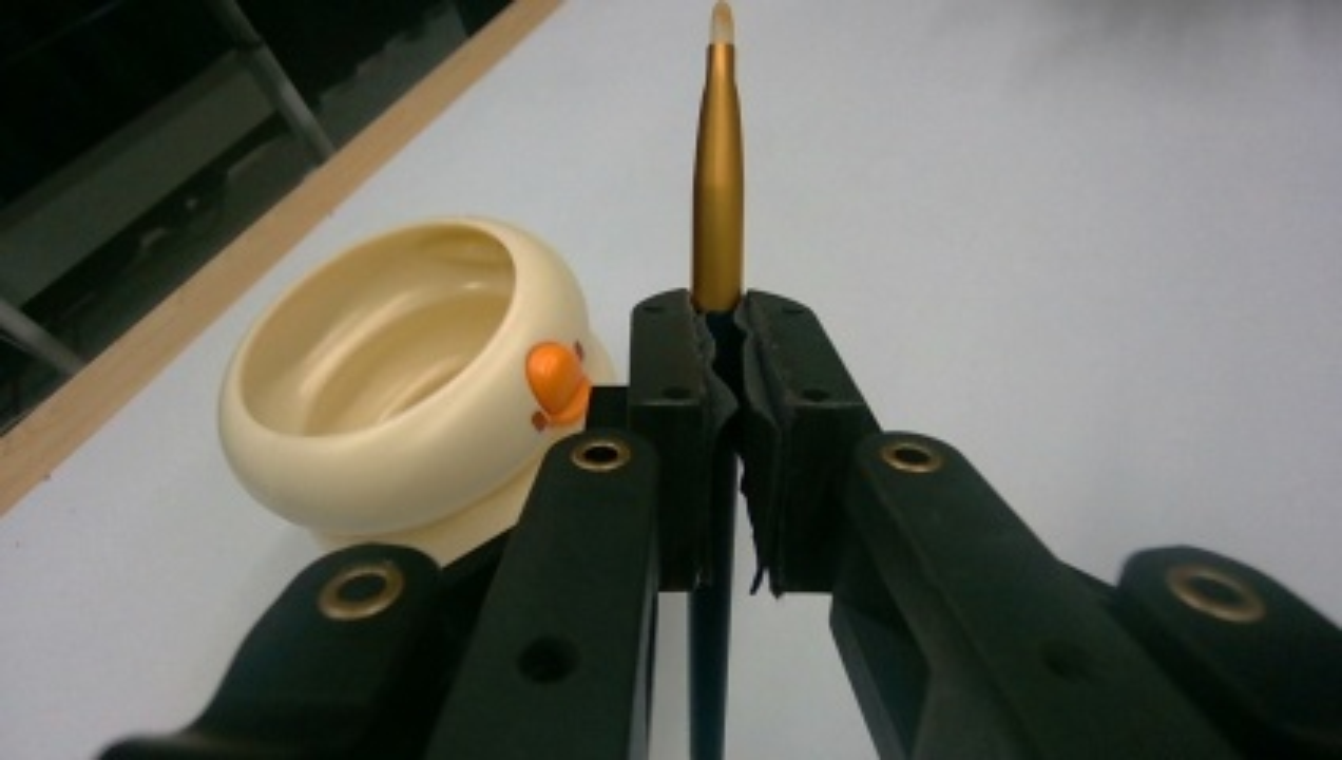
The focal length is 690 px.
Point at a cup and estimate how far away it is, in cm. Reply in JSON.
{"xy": [390, 387], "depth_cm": 24.2}
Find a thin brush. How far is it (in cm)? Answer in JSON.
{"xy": [723, 175], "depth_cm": 10.6}
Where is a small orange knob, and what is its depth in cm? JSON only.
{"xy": [555, 378], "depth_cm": 16.6}
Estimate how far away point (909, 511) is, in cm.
6.8
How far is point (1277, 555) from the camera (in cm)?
18.7
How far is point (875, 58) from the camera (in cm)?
40.7
